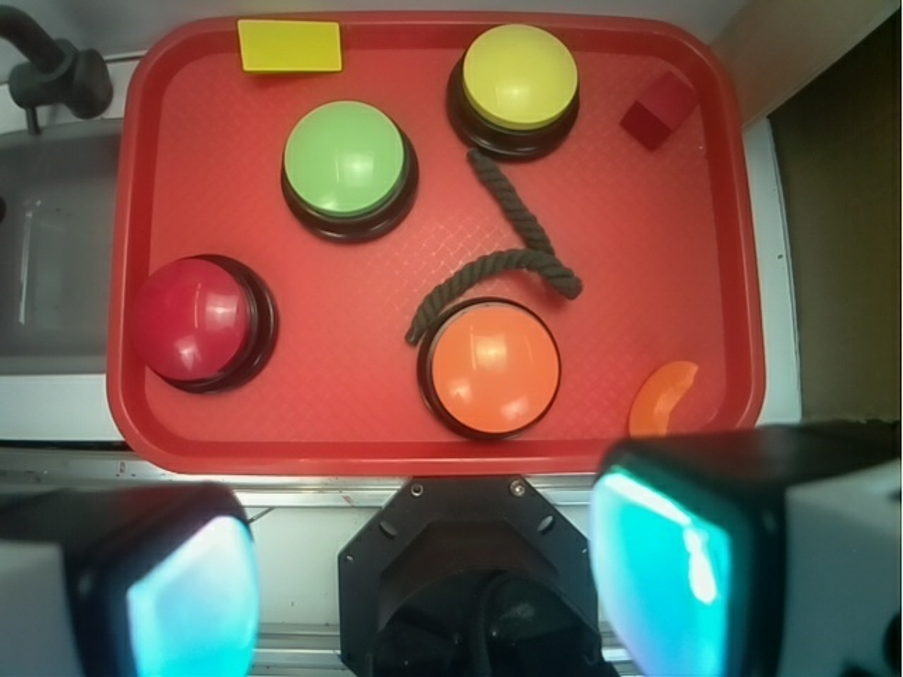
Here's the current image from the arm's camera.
(1) I'd like to know the width of the orange button @ (490,366).
[A] 8.1 cm [B] 3.9 cm
Solution: [A] 8.1 cm
(2) camera to the yellow button @ (519,79) distance pls
[A] 54.8 cm [B] 13.6 cm [C] 27.3 cm
Solution: [C] 27.3 cm
(3) How long would a straight line from the yellow button @ (519,79) to the orange button @ (490,366) be?
[A] 17.3 cm [B] 10.7 cm
Solution: [A] 17.3 cm
